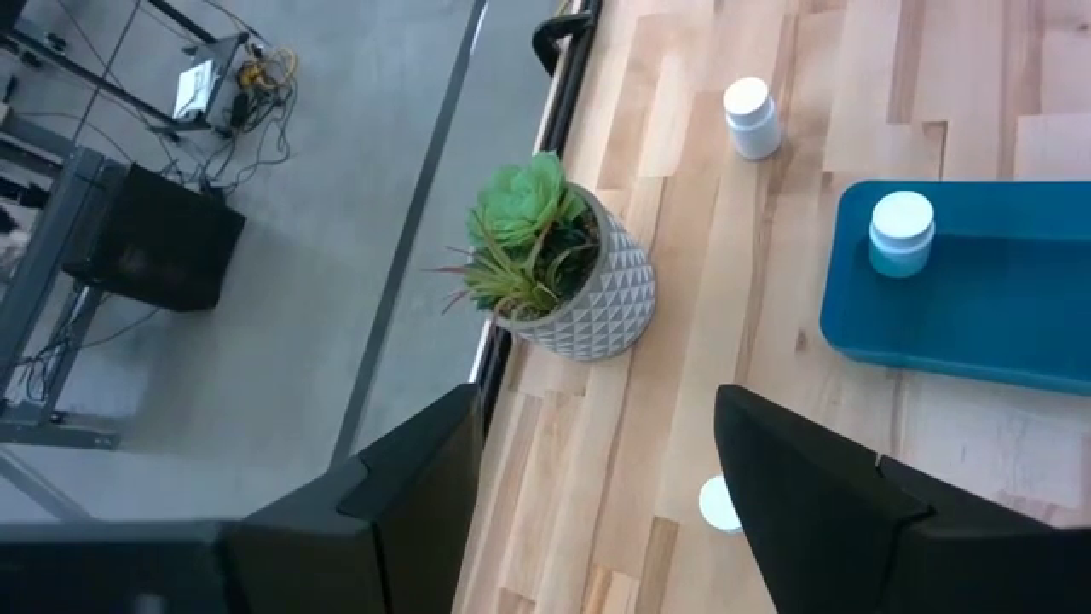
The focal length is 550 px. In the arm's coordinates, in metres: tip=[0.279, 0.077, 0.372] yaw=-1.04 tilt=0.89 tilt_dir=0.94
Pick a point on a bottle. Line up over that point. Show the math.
Bottle: at (747, 101)
Going straight down, the gripper lands at: (788, 532)
Error right in the image ≈ 0.036 m (measured in the arm's xy plane; from this camera angle, the point appears left of the landing spot)
Error up in the image ≈ 0.329 m
Image right, in the arm's axes = (cos(yaw), sin(yaw)) = (cos(-1.04), sin(-1.04)) = (0.506, -0.862)
Image up, in the arm's axes = (-sin(yaw), cos(yaw)) = (0.862, 0.506)
Move = error right × image right + error up × image up = 0.036 × (0.506, -0.862) + 0.329 × (0.862, 0.506) = (0.302, 0.135) m
Target = tip + move = (0.279, 0.077) + (0.302, 0.135) = (0.581, 0.212) m
Distance to move = √(0.302² + 0.135²) = 0.331 m
Lined up before the move (within 0.02 m)? 0.331 ≥ 0.02, so no
